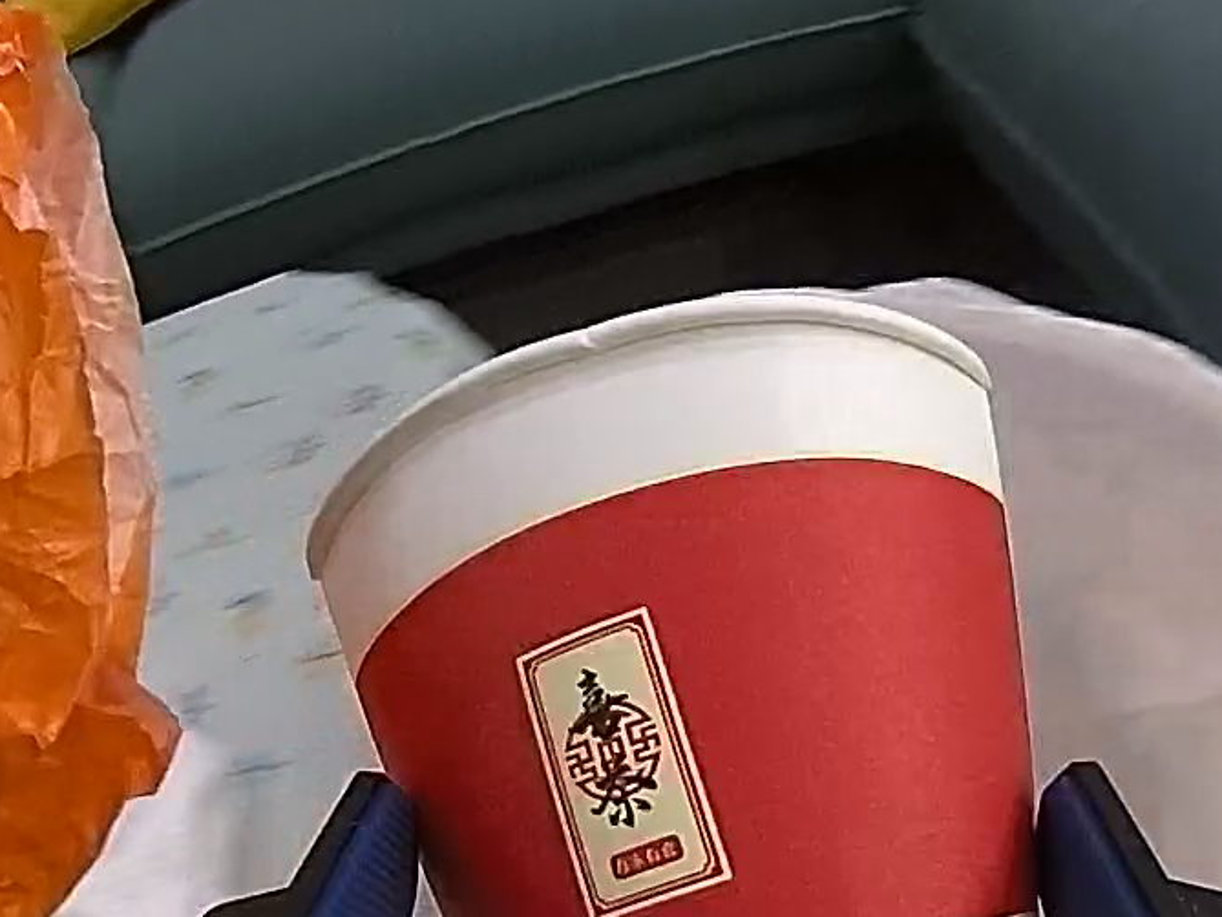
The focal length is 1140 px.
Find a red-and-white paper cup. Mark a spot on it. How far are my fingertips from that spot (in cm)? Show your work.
Where the fingertips would meet: at (738, 822), depth ≈ 12.9 cm
Red-and-white paper cup: at (665, 594), depth ≈ 10.7 cm
Ahead = object depth − fingertip depth = 10.7 − 12.9 = -2.2 cm
Right of the fingertips ≈ -0.7 cm
Down from the fingertips ≈ -2.9 cm
Total distance = √(ahead² + right² + down²) = √((-2.2)² + (-0.7)² + (-2.9)²) = 3.7 cm
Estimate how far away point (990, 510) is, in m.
0.128
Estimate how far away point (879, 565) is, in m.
0.113
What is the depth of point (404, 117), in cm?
78.9
